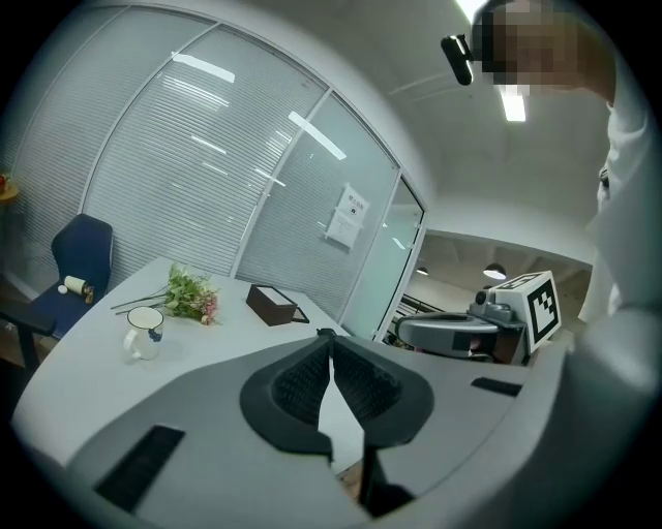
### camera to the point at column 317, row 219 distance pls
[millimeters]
It's about 1171mm away.

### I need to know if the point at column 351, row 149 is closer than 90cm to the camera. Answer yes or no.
No

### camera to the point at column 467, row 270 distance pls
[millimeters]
Its depth is about 3561mm.

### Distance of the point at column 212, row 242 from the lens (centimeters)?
That's 78.6cm.

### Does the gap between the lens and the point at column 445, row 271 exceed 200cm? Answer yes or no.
Yes

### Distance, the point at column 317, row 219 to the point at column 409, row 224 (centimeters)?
About 164.5cm, straight-line.

